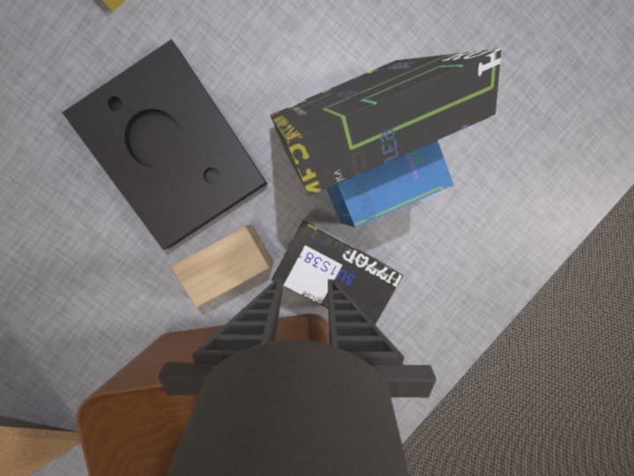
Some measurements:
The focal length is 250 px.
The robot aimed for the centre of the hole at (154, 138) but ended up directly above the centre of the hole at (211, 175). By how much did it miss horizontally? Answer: 5 cm.
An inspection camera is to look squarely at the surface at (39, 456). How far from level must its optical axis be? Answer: 54 degrees.
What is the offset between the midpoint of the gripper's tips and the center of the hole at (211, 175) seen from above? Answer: 10 cm.
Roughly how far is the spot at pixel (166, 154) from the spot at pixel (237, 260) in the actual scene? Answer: 10 cm.
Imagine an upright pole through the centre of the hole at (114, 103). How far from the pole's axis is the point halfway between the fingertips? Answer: 18 cm.
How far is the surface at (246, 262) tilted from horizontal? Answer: 0 degrees.
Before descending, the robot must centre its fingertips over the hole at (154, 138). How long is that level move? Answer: 15 cm.
